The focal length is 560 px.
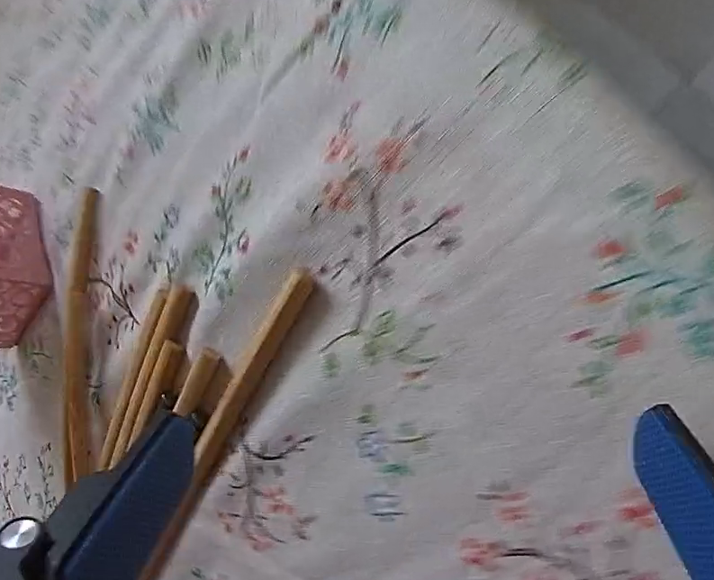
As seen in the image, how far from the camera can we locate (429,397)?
0.475 feet

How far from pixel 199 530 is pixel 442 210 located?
0.481 ft

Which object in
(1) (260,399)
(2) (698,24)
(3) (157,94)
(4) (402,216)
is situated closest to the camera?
(4) (402,216)

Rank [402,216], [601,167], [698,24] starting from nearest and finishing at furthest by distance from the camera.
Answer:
1. [601,167]
2. [402,216]
3. [698,24]

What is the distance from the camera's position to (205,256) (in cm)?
19.6

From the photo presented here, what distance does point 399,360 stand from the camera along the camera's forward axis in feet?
0.494

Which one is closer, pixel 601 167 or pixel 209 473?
pixel 601 167

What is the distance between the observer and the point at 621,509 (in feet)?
0.375

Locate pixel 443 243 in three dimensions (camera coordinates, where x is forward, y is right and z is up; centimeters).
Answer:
(14.6, 2.3, 1.2)

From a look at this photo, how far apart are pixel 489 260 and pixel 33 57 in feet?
1.192

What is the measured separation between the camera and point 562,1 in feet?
1.457

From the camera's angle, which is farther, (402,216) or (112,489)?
(402,216)

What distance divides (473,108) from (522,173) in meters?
0.024

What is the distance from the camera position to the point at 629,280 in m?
0.118

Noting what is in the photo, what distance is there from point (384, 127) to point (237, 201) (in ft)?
0.201

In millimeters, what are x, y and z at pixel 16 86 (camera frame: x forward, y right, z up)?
(335, -257, 145)

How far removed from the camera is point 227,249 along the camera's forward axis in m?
0.190

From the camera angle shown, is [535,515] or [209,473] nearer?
[535,515]

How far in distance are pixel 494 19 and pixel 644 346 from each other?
0.328ft

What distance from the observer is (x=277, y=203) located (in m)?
0.178

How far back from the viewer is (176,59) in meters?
0.220

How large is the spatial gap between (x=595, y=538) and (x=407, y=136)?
0.391 ft

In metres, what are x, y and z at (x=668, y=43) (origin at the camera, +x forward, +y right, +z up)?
(0.391, 0.266, 0.213)
